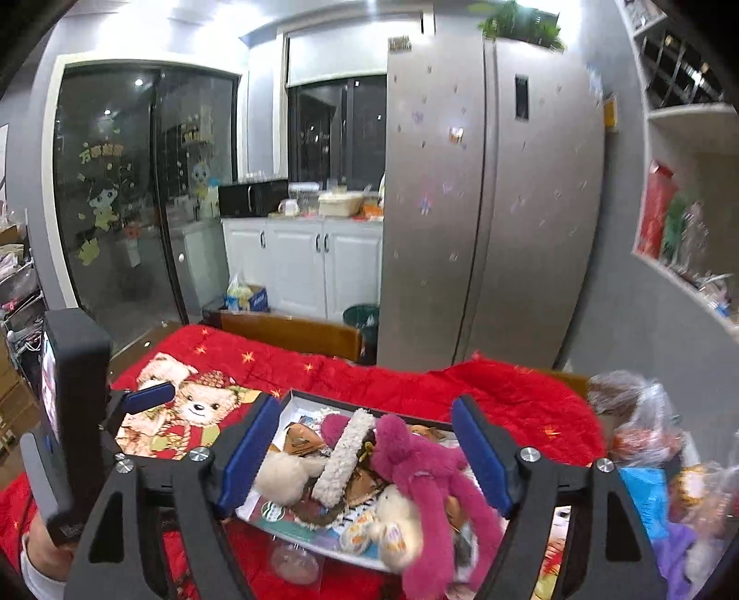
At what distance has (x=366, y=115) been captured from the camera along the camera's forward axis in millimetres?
1662

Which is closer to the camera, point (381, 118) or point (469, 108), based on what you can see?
point (469, 108)

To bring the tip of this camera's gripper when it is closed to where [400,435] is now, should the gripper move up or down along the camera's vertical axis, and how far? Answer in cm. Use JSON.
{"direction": "down", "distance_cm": 7.1}

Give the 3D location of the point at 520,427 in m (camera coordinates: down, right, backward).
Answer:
(0.170, 0.246, -0.374)

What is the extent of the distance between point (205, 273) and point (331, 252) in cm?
117.0

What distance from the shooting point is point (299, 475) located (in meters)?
0.257

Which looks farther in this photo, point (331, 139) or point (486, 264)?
point (331, 139)

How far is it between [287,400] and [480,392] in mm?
313

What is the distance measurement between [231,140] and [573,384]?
265.5 centimetres

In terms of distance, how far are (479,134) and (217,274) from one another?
7.230 feet

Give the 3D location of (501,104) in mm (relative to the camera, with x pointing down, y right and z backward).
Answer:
(-800, 511, -736)

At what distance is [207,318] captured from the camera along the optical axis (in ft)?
2.259

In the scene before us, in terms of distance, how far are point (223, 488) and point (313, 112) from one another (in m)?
2.408

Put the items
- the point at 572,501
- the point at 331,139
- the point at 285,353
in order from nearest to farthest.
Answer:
the point at 572,501
the point at 285,353
the point at 331,139

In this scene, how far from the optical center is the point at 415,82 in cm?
80.0

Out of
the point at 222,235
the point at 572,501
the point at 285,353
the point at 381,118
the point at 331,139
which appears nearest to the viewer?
the point at 572,501

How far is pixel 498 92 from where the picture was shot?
71.4 centimetres

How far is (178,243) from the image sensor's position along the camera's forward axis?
1727mm

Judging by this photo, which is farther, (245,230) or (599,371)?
(245,230)

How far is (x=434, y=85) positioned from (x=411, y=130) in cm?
22.1

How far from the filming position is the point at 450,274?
115.1cm

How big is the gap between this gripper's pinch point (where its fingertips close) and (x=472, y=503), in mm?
207

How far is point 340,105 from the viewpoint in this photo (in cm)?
167.8

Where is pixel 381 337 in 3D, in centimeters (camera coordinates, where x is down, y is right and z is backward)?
(9.1, 8.7, -142.7)

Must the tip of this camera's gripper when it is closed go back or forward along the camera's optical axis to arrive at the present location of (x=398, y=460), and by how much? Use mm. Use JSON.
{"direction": "forward", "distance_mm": 128}

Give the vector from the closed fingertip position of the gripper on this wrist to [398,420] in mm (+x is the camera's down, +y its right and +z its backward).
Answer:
(58, 31, -124)

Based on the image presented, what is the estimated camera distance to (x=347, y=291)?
1.851 m
